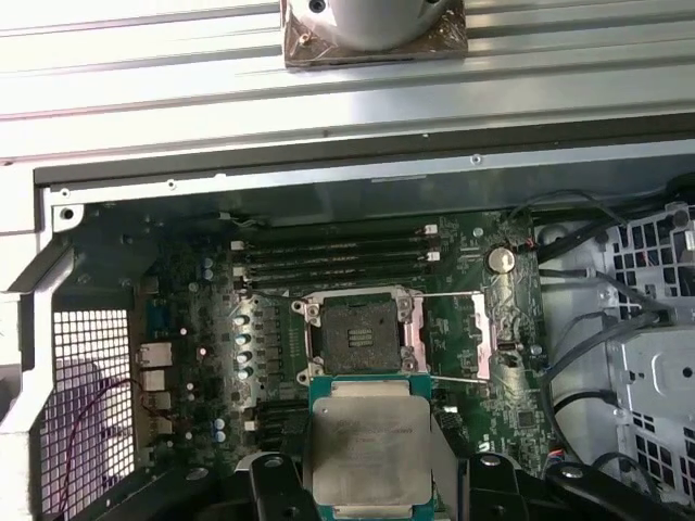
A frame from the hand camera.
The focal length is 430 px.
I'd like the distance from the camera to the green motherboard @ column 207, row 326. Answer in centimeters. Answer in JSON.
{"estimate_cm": 33.8}

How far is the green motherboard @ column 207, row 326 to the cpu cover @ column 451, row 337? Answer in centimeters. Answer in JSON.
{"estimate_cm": 19.0}

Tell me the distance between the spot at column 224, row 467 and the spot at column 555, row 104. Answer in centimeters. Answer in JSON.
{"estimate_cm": 40.1}

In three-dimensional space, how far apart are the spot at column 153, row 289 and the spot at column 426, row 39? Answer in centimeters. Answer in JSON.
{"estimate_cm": 30.0}

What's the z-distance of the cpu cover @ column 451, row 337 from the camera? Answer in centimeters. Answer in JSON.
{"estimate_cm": 33.3}

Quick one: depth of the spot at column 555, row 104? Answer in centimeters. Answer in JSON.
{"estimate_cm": 36.4}

